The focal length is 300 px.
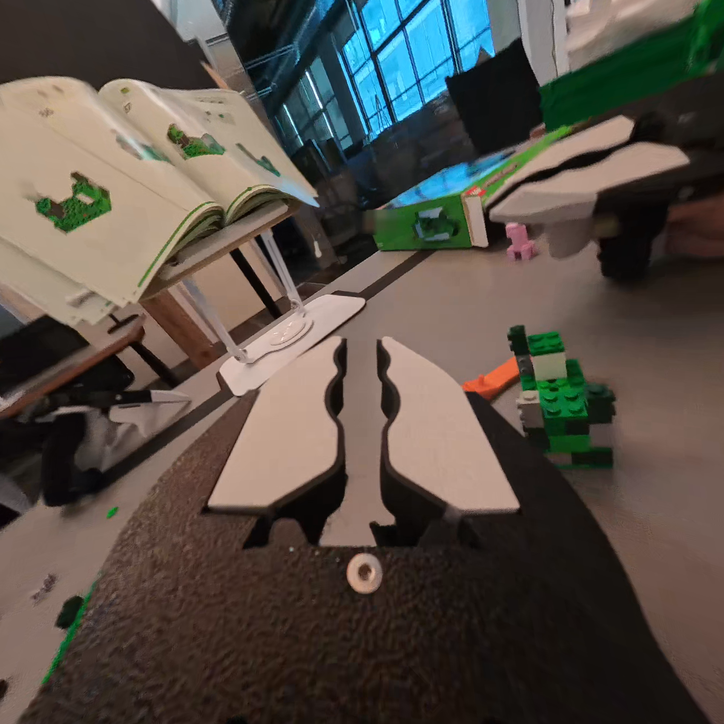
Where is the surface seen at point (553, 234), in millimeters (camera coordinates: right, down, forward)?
(128, -85, 202)

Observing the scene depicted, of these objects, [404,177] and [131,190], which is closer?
[131,190]

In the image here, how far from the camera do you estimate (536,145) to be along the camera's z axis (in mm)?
431

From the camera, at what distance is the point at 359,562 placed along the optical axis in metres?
0.05

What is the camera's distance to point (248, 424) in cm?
8.3

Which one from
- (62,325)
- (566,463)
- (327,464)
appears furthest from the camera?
(62,325)

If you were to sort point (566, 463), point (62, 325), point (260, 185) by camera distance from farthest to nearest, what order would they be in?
point (62, 325) → point (260, 185) → point (566, 463)

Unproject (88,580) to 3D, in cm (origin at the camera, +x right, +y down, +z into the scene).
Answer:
(-21.7, 17.4, 24.1)

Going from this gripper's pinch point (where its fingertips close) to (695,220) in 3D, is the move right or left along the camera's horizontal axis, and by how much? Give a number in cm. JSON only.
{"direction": "right", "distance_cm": 21.5}

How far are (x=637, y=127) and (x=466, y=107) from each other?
4.262 ft

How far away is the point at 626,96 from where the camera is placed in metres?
0.45

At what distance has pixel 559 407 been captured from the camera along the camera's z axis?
0.14m

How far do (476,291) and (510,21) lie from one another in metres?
4.59

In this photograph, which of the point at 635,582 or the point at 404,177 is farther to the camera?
the point at 404,177

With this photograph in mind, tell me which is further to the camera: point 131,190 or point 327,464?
point 131,190

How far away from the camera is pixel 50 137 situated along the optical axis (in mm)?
258

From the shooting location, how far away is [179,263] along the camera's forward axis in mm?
317

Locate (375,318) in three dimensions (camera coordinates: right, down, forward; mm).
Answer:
(17, -56, 394)

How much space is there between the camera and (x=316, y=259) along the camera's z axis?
13.240ft

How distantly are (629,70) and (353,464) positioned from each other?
650 millimetres

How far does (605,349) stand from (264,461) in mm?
226

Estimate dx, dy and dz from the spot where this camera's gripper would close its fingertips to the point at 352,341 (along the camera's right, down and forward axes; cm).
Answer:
(-1.3, -1.6, 22.7)

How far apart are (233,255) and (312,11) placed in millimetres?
4818

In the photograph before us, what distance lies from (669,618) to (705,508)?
0.151 ft

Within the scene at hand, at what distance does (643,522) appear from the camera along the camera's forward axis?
0.12 meters

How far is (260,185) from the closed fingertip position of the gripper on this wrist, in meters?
0.29

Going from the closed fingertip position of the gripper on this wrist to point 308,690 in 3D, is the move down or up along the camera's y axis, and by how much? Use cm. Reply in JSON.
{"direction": "down", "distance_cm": 5.1}
